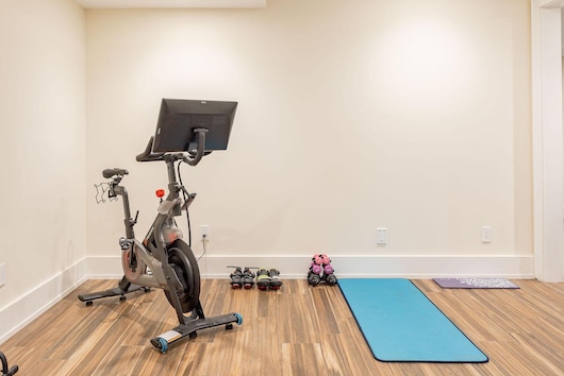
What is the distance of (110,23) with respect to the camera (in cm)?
333

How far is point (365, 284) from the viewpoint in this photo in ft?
10.5

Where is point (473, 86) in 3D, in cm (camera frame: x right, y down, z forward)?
(165, -88, 334)

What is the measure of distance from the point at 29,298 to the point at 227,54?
2.36m

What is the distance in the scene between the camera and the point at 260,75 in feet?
11.0

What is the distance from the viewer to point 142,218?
341 cm

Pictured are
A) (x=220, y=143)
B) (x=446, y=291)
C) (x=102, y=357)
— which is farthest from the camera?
(x=446, y=291)

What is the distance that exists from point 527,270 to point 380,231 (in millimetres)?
1306

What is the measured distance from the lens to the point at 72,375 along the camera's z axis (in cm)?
188

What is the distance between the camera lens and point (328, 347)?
2.15 m

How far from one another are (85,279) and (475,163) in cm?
352

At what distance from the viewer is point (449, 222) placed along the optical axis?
11.1ft

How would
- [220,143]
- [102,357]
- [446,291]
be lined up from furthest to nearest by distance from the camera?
[446,291], [220,143], [102,357]

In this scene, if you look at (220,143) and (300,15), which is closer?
(220,143)

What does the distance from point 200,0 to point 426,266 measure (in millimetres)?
2937

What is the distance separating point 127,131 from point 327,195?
6.04 feet

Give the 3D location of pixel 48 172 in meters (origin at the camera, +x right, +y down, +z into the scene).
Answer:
(-1.68, -0.11, 2.77)

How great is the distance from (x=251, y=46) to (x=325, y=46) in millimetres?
637

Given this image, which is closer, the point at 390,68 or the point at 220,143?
the point at 220,143

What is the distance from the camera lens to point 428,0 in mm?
3327

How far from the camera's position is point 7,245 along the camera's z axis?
2.35 m

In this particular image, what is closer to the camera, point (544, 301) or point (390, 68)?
point (544, 301)

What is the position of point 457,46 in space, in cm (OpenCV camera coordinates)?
(151, -123, 333)
